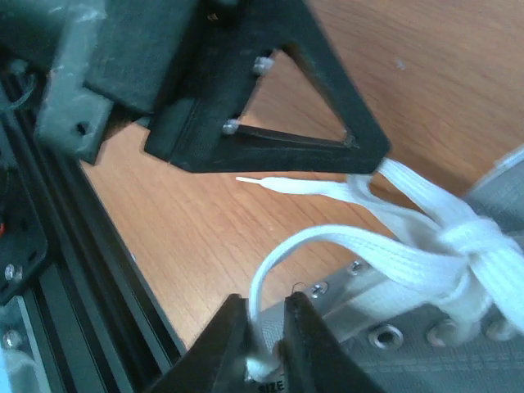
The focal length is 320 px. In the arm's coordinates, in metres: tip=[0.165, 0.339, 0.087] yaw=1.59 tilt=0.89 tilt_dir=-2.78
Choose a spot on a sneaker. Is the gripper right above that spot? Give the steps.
Sneaker: at (458, 352)
Where the gripper would land: (324, 314)
Error right in the picture ≈ 0.052 m
Error up in the picture ≈ -0.012 m
Picture right, in the arm's axes = (cos(yaw), sin(yaw)) = (cos(1.59), sin(1.59)) = (-0.019, 1.000)
Picture up, in the arm's axes = (-sin(yaw), cos(yaw)) = (-1.000, -0.019)
Move = error right · picture right + error up · picture up = 0.052 · (-0.019, 1.000) + (-0.012) · (-1.000, -0.019) = (0.011, 0.052) m
Target = tip + move = (0.165, 0.339) + (0.011, 0.052) = (0.176, 0.391) m
Length of the move = √(0.011² + 0.052²) = 0.053 m
Lined up (within 0.02 m)? 0.053 ≥ 0.02, so no
